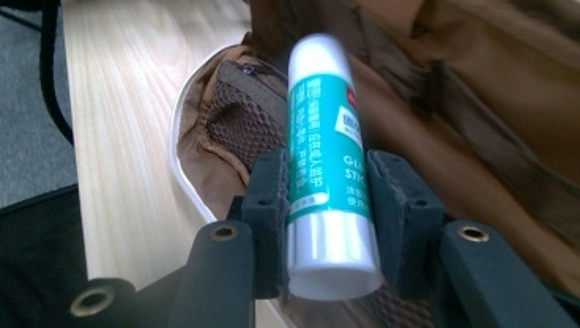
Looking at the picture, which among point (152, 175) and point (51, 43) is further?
point (51, 43)

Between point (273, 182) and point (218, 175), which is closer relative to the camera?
point (273, 182)

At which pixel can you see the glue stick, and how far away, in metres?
(328,164), 0.093 metres

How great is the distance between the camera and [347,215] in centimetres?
8.5

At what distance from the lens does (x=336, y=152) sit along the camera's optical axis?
0.10 metres

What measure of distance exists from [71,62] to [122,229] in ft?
0.49

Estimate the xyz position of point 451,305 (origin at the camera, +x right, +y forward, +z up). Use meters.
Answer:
(0.032, 0.067, -0.028)

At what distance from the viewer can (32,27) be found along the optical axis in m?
1.32

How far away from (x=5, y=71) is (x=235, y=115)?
1.53 m

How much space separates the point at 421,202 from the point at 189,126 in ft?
0.46

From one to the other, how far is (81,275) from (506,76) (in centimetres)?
28.0

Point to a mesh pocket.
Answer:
(243, 130)

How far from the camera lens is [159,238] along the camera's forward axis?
6.90 inches

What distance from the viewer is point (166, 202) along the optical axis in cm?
18.6

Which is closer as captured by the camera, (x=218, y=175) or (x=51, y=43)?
(x=218, y=175)

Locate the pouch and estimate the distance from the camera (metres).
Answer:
(468,117), 0.132 metres

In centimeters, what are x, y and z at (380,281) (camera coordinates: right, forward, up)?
(2.2, 8.2, -2.8)

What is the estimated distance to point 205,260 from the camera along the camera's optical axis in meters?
0.06

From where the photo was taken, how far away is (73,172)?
1.03 m

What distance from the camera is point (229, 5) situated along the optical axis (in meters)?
0.28
